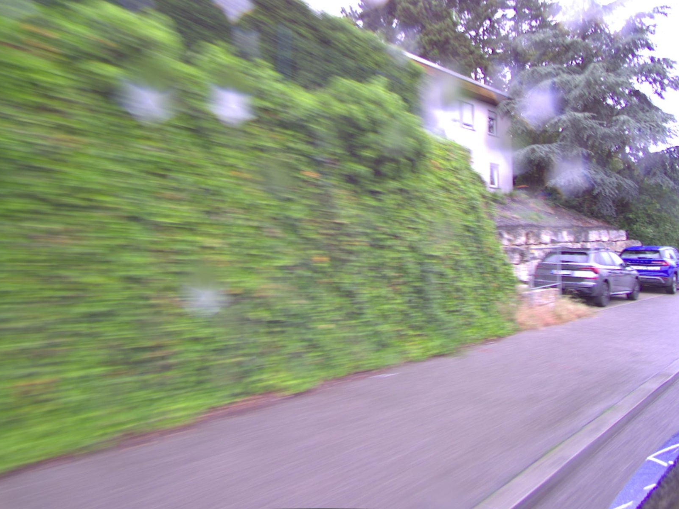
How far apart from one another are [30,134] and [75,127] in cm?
35

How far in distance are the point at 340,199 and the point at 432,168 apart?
2697 millimetres

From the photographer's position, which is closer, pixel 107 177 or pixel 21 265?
pixel 21 265

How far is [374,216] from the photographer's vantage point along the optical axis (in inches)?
229

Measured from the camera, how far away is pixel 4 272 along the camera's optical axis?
296cm

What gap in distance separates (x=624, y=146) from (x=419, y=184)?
54.6ft

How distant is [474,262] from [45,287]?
254 inches

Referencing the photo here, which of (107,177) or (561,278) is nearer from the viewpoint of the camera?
(107,177)

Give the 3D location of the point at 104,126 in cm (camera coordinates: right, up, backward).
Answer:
(-214, 112, -374)

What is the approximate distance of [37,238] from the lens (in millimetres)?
3151

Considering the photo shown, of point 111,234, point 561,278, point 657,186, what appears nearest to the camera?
point 111,234

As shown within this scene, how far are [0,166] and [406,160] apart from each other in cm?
487

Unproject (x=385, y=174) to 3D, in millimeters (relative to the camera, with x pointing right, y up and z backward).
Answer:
(690, 1154, -6293)

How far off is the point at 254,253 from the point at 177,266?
0.94 m

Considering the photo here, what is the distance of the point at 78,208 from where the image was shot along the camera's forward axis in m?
3.37

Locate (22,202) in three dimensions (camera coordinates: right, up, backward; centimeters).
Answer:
(-239, 37, -308)

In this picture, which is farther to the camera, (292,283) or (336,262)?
(336,262)

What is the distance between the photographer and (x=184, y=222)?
405cm

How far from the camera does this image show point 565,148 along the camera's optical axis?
18.8 metres

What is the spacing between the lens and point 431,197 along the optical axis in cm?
692

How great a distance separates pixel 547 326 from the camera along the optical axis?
7943 millimetres

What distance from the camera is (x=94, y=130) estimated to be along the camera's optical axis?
11.9 ft

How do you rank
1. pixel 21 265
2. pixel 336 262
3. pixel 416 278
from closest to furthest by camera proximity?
pixel 21 265 < pixel 336 262 < pixel 416 278
